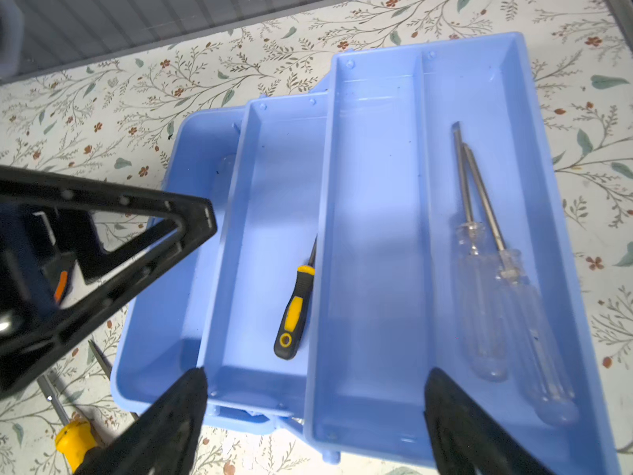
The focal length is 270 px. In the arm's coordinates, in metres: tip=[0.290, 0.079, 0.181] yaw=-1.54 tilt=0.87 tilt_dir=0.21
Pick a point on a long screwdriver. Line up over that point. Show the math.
Long screwdriver: pixel (538, 370)
Going straight down, the gripper lands at: (333, 371)
Offset right in the image ≈ 0.095 m
Offset up in the image ≈ 0.001 m
Image right, in the arm's axes = (cos(yaw), sin(yaw)) = (cos(-1.54), sin(-1.54)) = (0.031, -1.000)
Image up, in the arm's axes = (-sin(yaw), cos(yaw)) = (1.000, 0.031)
Move = offset right · image right + offset up · image up = 0.095 · (0.031, -1.000) + 0.001 · (1.000, 0.031) = (0.004, -0.095) m
Goal = tip + move = (0.290, 0.079) + (0.004, -0.095) = (0.294, -0.016) m
Length of the move = √(0.004² + (-0.095)²) = 0.095 m
Lined up before the move (within 0.02 m)? 0.095 ≥ 0.02, so no
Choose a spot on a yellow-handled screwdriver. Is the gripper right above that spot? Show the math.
Yellow-handled screwdriver: pixel (295, 314)
Going straight down, the gripper lands at: (333, 371)
Offset right in the image ≈ -0.029 m
Offset up in the image ≈ 0.031 m
Image right, in the arm's axes = (cos(yaw), sin(yaw)) = (cos(-1.54), sin(-1.54)) = (0.031, -1.000)
Image up, in the arm's axes = (-sin(yaw), cos(yaw)) = (1.000, 0.031)
Move = offset right · image right + offset up · image up = -0.029 · (0.031, -1.000) + 0.031 · (1.000, 0.031) = (0.030, 0.030) m
Goal = tip + move = (0.290, 0.079) + (0.030, 0.030) = (0.320, 0.109) m
Length of the move = √(0.030² + 0.030²) = 0.042 m
Lined up (within 0.02 m)? 0.042 ≥ 0.02, so no
